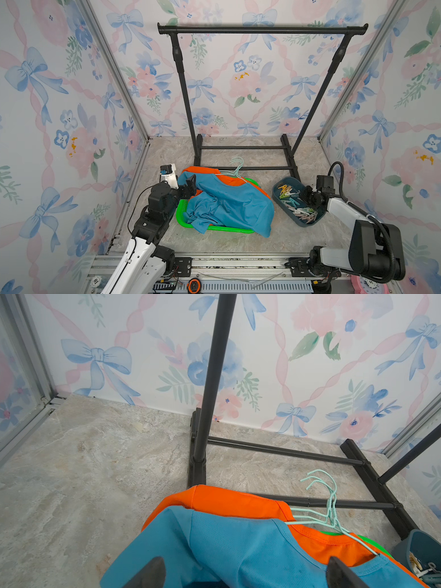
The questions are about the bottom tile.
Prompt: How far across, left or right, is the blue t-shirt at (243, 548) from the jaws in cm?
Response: left 0.3 cm

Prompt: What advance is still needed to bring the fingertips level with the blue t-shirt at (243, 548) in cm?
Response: 8.6 cm

